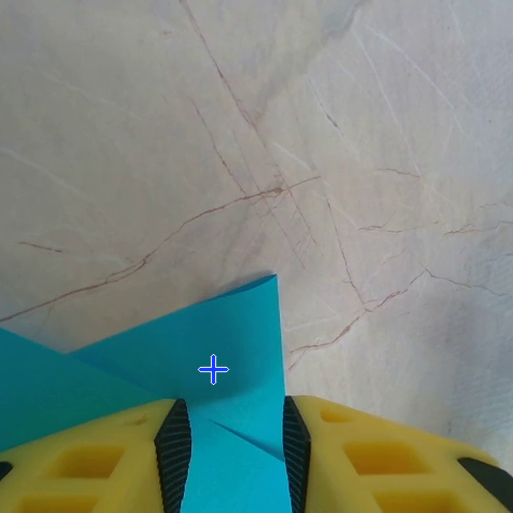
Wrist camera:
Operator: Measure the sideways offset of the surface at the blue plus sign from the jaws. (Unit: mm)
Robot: Just about 4 mm left.
